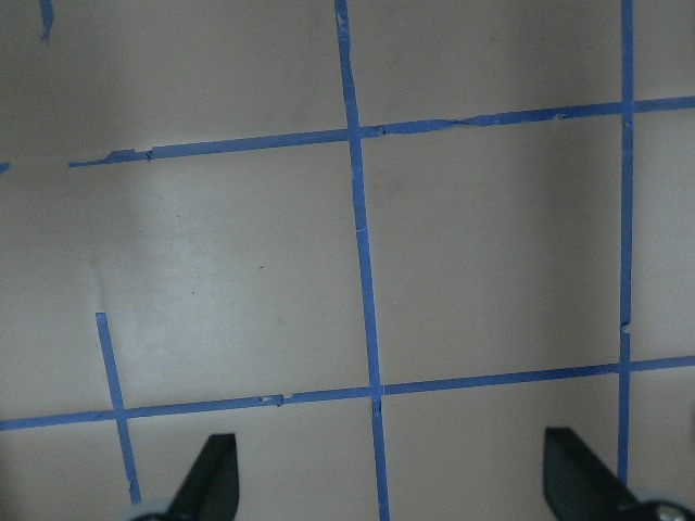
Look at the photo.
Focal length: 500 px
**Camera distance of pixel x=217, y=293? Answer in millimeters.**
approx. 458 mm

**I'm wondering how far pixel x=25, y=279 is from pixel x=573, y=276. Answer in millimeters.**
approx. 497 mm

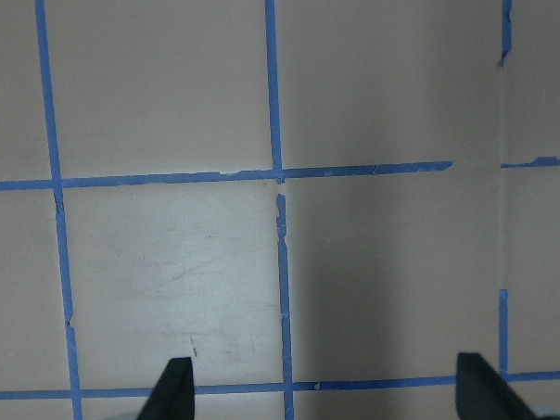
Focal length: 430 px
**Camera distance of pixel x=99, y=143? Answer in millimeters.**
approx. 454 mm

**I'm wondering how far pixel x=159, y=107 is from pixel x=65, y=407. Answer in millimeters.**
approx. 352 mm

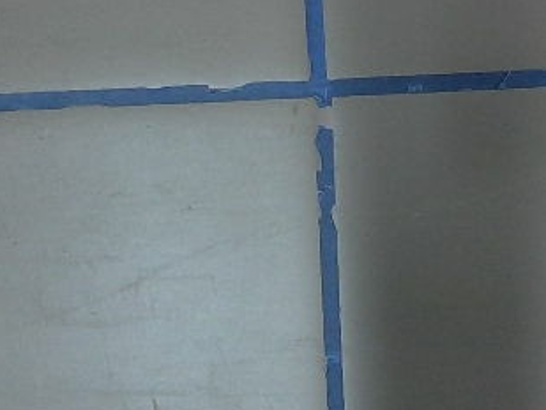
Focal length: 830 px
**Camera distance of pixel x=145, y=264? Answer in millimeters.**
approx. 476 mm

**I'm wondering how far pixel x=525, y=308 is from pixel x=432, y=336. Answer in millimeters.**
approx. 55 mm

